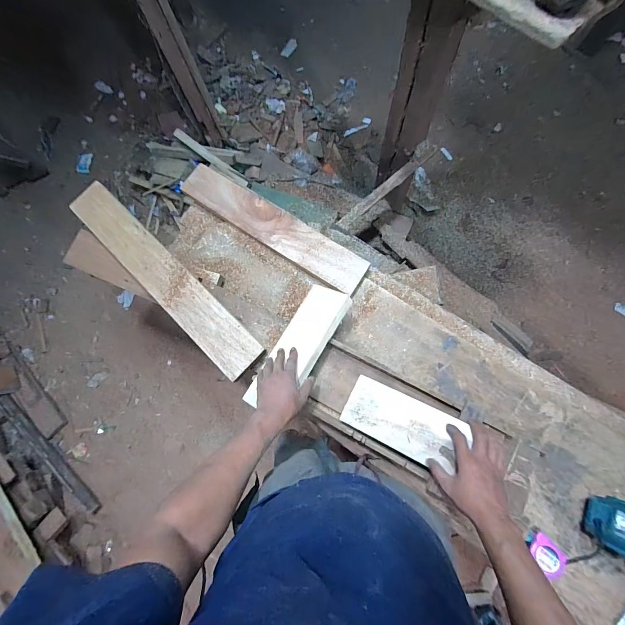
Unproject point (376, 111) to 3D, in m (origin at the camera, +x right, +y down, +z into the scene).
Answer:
(0.366, -1.154, 1.848)

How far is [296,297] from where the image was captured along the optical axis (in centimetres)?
85.9

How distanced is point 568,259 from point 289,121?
1636 mm

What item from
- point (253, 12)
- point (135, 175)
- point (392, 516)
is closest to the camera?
point (392, 516)

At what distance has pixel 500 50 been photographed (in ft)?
6.118

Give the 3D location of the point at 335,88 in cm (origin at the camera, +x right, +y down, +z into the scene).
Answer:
(13.6, -133.0, 191.3)

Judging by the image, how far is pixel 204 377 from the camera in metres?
1.446

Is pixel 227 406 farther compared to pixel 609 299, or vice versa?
pixel 609 299

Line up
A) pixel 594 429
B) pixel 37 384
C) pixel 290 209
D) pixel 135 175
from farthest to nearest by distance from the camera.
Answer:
pixel 135 175 > pixel 37 384 > pixel 290 209 > pixel 594 429

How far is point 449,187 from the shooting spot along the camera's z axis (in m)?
1.772

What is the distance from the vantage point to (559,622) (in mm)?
378

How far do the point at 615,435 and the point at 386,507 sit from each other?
2.191 ft

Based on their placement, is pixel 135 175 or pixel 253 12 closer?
pixel 135 175

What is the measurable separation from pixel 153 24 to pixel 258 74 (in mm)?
1052

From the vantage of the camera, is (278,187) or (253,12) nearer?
(278,187)

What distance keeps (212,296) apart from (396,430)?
0.521 meters

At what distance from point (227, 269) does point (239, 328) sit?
227 millimetres

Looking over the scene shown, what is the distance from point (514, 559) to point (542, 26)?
27.88 inches

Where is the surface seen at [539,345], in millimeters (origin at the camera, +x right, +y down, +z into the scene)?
(1143, 166, 1620)

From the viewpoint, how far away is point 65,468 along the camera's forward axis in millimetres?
1406

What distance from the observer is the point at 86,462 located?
1.423 m

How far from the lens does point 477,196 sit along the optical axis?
1.749m

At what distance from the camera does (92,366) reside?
5.046ft
